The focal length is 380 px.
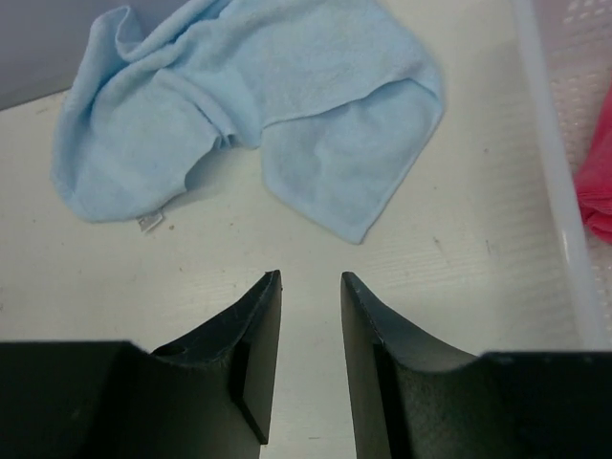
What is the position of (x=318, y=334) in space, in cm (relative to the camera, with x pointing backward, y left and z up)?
(-34.6, -0.5, -9.1)

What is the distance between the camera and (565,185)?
0.702ft

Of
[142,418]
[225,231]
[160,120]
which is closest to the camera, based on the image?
[142,418]

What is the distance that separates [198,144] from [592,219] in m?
0.346

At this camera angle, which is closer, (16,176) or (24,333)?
(24,333)

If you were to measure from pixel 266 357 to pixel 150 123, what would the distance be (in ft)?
1.306

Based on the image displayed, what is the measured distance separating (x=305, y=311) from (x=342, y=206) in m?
0.105

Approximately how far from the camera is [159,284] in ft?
1.304

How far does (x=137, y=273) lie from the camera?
407mm

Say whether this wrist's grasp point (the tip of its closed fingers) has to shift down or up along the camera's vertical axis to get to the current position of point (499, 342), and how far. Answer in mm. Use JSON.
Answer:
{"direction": "down", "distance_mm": 70}

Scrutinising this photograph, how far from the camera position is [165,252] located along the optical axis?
40.1 centimetres

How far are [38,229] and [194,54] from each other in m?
0.284

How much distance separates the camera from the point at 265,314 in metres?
0.103

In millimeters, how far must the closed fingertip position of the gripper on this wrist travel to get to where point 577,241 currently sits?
162

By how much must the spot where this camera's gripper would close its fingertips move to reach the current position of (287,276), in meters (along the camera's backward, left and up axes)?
(-0.213, 0.024, -0.022)

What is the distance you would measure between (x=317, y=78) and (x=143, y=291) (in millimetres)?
283

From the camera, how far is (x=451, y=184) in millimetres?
335

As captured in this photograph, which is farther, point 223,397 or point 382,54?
point 382,54

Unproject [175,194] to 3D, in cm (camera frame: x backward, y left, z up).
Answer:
(-38.0, 14.0, 4.1)

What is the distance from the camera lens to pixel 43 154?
1.540 feet

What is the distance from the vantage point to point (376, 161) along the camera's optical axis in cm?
35.2

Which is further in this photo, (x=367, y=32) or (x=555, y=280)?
(x=367, y=32)

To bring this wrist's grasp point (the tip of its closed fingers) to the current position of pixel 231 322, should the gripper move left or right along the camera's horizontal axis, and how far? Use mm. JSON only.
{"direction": "left", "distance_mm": 19}

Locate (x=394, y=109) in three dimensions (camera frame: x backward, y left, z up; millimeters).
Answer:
(-353, -76, 118)

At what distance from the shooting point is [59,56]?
468mm

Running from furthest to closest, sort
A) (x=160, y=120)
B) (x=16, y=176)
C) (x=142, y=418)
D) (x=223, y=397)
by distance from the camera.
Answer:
1. (x=16, y=176)
2. (x=160, y=120)
3. (x=223, y=397)
4. (x=142, y=418)

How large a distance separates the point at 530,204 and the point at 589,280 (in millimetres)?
122
